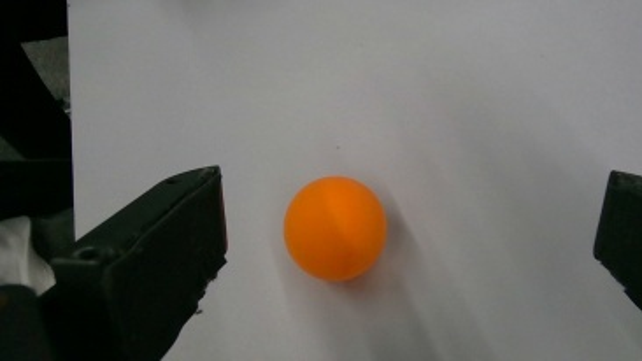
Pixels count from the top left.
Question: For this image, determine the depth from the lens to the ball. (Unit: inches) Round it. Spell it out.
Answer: five inches

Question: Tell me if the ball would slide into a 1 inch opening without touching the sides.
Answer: no

